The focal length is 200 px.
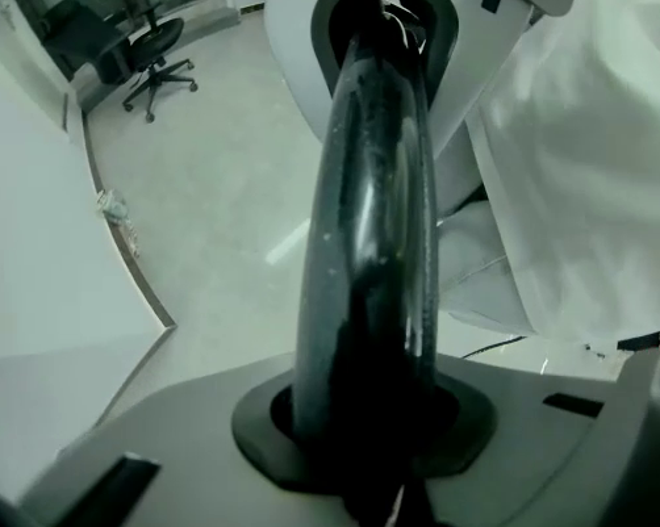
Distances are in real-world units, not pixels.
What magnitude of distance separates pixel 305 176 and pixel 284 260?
0.493 meters

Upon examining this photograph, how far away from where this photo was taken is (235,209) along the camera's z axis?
0.998 meters

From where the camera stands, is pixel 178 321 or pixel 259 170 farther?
pixel 259 170

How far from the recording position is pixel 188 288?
91.9 cm

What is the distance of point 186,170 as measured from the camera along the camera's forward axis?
98.6cm

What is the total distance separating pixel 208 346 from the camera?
890 mm

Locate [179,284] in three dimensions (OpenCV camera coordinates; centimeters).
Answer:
(-76.9, 11.7, 91.5)

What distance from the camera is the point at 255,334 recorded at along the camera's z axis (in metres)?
0.934

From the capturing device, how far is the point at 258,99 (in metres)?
1.099

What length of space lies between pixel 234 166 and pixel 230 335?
905mm

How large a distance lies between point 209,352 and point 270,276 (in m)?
0.487

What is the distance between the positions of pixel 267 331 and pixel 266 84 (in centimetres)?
164.4

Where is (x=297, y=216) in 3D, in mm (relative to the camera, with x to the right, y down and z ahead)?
(-174, -249, 1037)

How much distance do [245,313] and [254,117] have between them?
1.185 m

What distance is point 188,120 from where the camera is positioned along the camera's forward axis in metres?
1.021

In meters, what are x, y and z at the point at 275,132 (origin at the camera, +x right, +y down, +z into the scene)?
(-0.362, -0.809, 1.085)

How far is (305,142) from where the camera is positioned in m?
1.106

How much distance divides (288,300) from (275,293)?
0.072 meters

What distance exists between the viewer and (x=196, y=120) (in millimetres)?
1027
